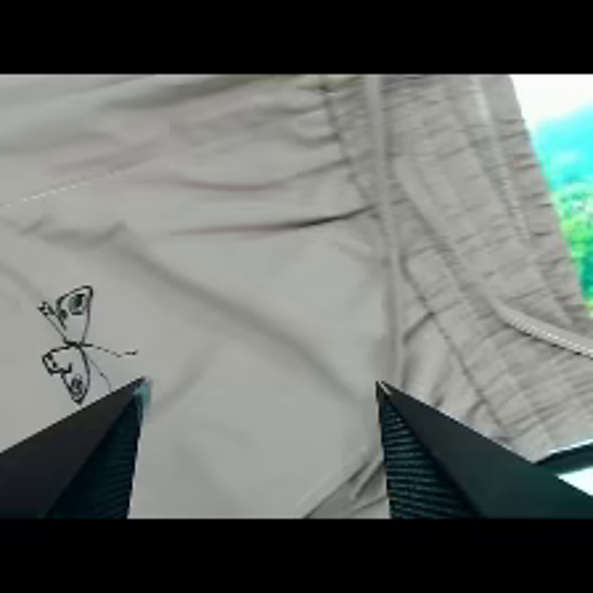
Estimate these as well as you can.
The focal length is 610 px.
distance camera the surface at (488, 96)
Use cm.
29.4 cm

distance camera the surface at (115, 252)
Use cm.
35.8 cm

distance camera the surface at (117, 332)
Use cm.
36.5 cm

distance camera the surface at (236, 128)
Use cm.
32.9 cm

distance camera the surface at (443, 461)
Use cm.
9.8 cm

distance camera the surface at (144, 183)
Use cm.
34.8 cm

